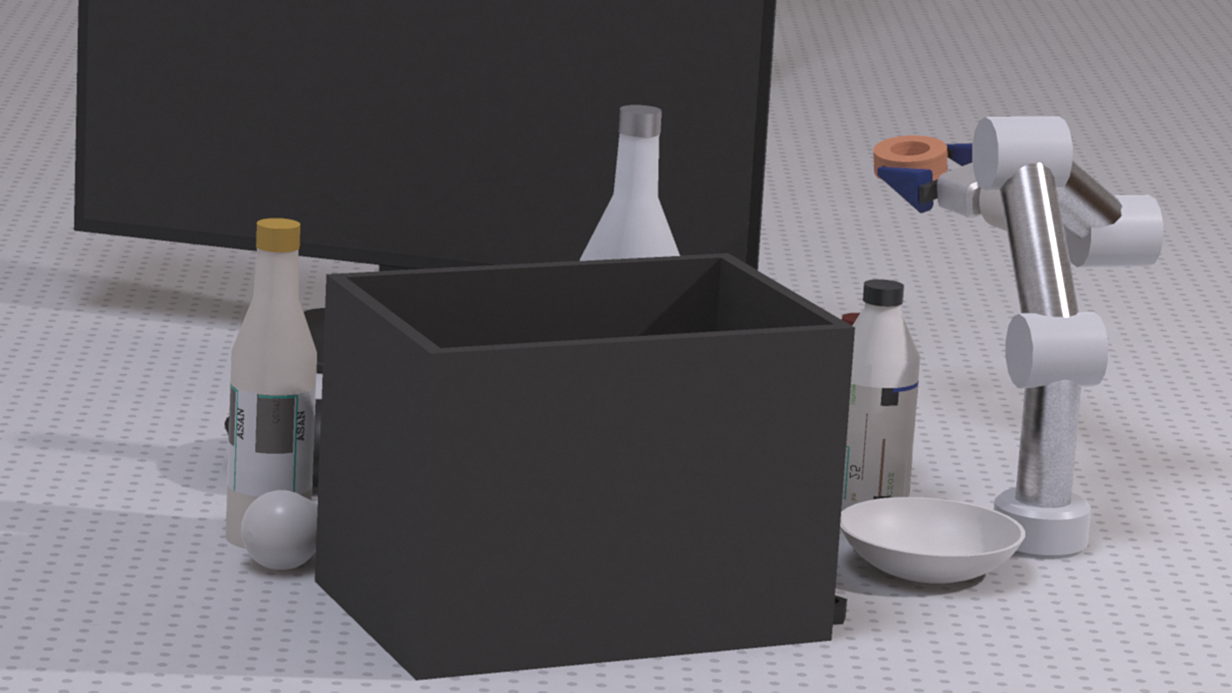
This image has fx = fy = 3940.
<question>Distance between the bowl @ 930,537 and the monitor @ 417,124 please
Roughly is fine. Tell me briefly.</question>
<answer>That's roughly 0.6 metres.</answer>
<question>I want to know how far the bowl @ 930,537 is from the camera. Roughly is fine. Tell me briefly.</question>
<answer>About 2.9 metres.</answer>
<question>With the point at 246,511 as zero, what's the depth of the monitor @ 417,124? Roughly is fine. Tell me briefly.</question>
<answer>Close to 0.5 metres.</answer>
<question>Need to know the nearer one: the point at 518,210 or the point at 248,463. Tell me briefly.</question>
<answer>The point at 248,463 is nearer the lens.</answer>
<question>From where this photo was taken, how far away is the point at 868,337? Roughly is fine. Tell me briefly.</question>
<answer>Close to 2.9 metres.</answer>
